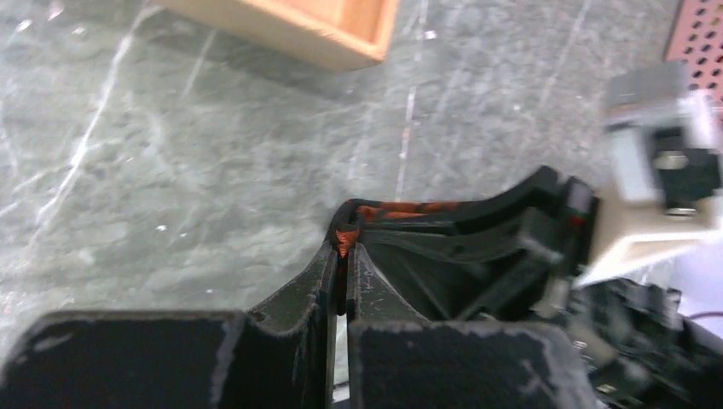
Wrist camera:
camera range to point (x=83, y=33) (m): 0.16
point (x=305, y=296) → point (x=216, y=260) length (m): 0.13
lens-to-point (x=73, y=18) distance (m): 0.15
